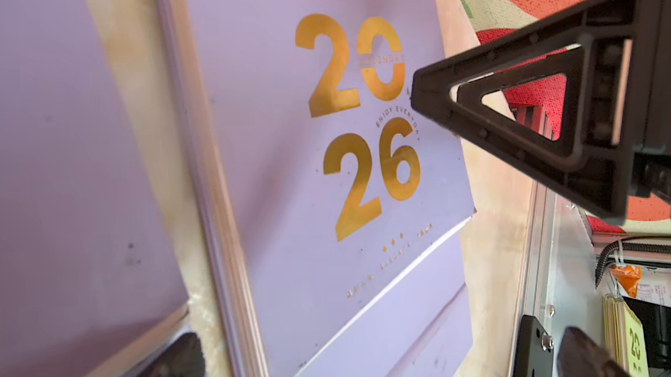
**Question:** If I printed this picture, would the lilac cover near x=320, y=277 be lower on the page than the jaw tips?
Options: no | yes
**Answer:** no

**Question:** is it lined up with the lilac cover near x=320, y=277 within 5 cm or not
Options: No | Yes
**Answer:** Yes

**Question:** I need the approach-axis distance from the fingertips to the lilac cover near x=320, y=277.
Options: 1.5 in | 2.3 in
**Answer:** 1.5 in

